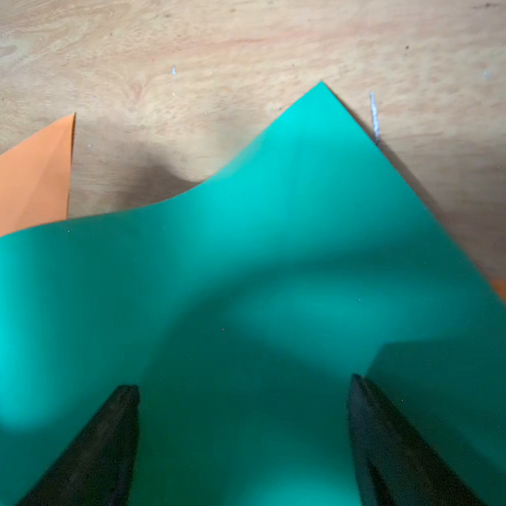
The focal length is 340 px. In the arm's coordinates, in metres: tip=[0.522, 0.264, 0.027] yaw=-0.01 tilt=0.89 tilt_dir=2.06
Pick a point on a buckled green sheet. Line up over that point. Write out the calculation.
Buckled green sheet: at (268, 274)
Where the gripper would land: (253, 394)
Offset right in the picture ≈ 0.006 m
Offset up in the picture ≈ 0.034 m
Picture right, in the arm's axes = (cos(yaw), sin(yaw)) = (cos(-0.01), sin(-0.01)) = (1.000, -0.010)
Picture up, in the arm's axes = (-sin(yaw), cos(yaw)) = (0.010, 1.000)
Move = offset right * picture right + offset up * picture up = 0.006 * (1.000, -0.010) + 0.034 * (0.010, 1.000) = (0.006, 0.034) m
Target = tip + move = (0.522, 0.264) + (0.006, 0.034) = (0.528, 0.298) m
Distance to move = sqrt(0.006^2 + 0.034^2) = 0.035 m
Lined up to begin with (within 0.02 m)? 0.035 >= 0.02, so no
